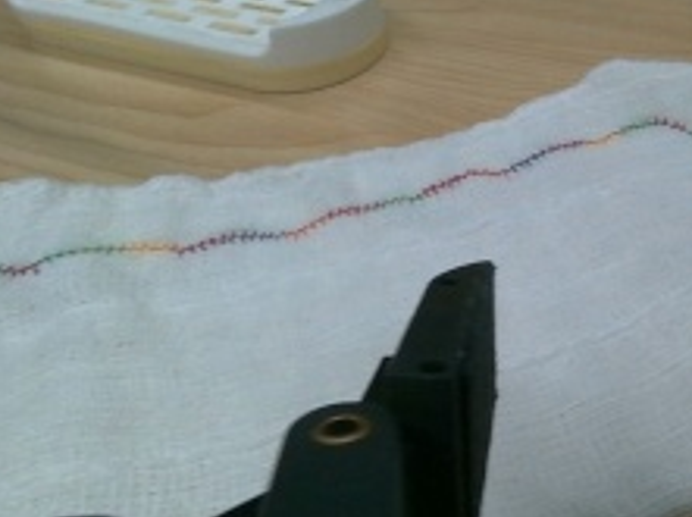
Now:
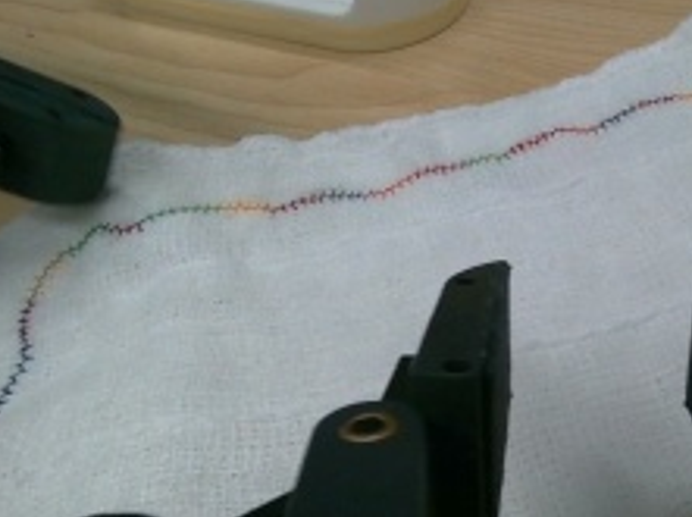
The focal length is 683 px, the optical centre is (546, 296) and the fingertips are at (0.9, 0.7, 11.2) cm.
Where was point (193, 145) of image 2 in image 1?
[97, 184]
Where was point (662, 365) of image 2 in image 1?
[566, 400]
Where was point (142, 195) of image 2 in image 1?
[39, 236]
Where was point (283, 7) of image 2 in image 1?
[198, 46]
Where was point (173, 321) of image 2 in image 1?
[69, 365]
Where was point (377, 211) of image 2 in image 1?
[289, 252]
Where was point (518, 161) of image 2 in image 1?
[430, 202]
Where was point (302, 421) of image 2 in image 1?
[205, 464]
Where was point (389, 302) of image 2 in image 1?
[298, 343]
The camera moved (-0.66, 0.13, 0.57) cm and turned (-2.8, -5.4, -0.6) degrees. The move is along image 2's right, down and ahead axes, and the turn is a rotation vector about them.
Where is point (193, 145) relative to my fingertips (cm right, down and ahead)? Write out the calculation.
In image 1: (97, 184)
Lens distortion: small
Corrected for the turn = (97, 184) rotated by (2.8, 5.4, 0.6) degrees = (182, 152)
Parallax in x = 182 - 193 = -11 px
Pixels from centre = 182 - 546 = -364 px
Depth = (focal length * move right - pixels from centre * move ahead) / parallax = (683 * (-0.66) - (-364) * 0.57) / (-11) = (-450.78 - (-207.48)) / (-11) = -243.3 / (-11) = 22.1 cm
Right of the camera: about -11.5 cm
Down from the camera: about -5.0 cm
From the fingertips = (right, down, depth) - fingertips = (-11.5, -5.0, 22.1) - (0.9, 0.7, 11.2) = (-12.4, -5.7, 10.9) cm
Is that point where the fingertips would close? no
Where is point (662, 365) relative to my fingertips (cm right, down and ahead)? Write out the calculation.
In image 1: (566, 400)
Lens distortion: small
Corrected for the turn = (566, 400) rotated by (2.8, 5.4, 0.6) degrees = (630, 367)
Parallax in x = 630 - 662 = -32 px
Pixels from centre = 630 - 546 = 84 px
Depth = (focal length * move right - pixels from centre * move ahead) / parallax = (683 * (-0.66) - 84 * 0.57) / (-32) = (-450.78 - 47.88) / (-32) = -498.66 / (-32) = 15.6 cm
Right of the camera = (x - centre x) * depth / focal length = (662 - 546) * 15.6 / 683 = 2.6 cm
Down from the camera = (y - centre y) * depth / focal length = (365 - 296) * 15.6 / 683 = 1.6 cm
From the fingertips = (right, down, depth) - fingertips = (2.6, 1.6, 15.6) - (0.9, 0.7, 11.2) = (1.7, 0.9, 4.4) cm
Is that point where the fingertips would close? no
